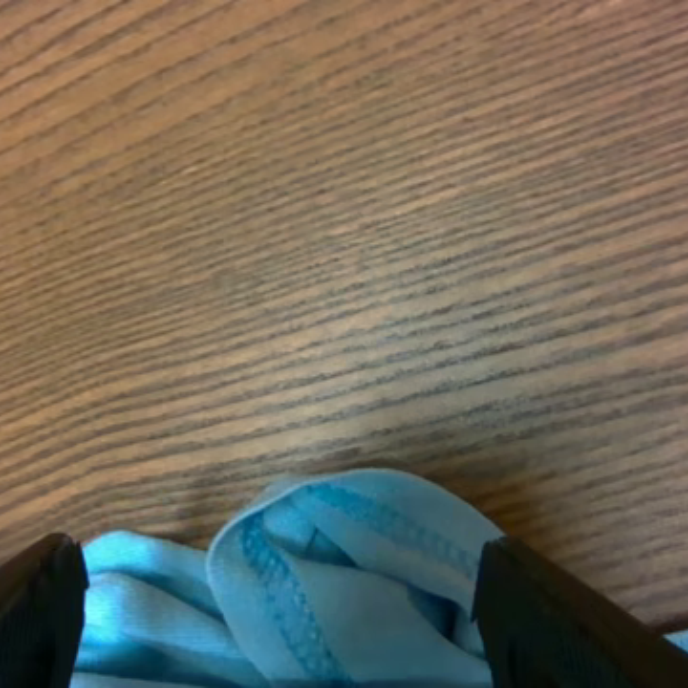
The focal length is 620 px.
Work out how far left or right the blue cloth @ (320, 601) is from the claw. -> Right: 0.008 metres.
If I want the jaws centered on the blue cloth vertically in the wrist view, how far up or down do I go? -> Down: 0.026 metres.
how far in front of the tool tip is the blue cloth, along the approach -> Approx. 0.018 metres.
